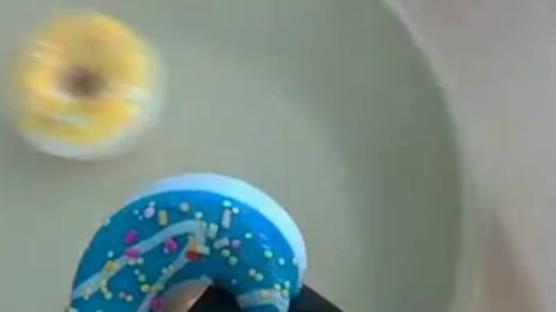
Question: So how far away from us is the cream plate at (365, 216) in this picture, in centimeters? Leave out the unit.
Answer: 19.0

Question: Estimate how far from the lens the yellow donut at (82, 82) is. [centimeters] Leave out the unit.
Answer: 18.8

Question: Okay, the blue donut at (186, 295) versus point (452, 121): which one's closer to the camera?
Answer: blue donut at (186, 295)

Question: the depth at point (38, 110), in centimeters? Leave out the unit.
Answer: 18.6

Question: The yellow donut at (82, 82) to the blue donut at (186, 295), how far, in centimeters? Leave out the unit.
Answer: 11.5

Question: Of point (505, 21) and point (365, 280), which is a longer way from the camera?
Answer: point (505, 21)

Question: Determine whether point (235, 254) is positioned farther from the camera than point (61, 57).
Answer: No.

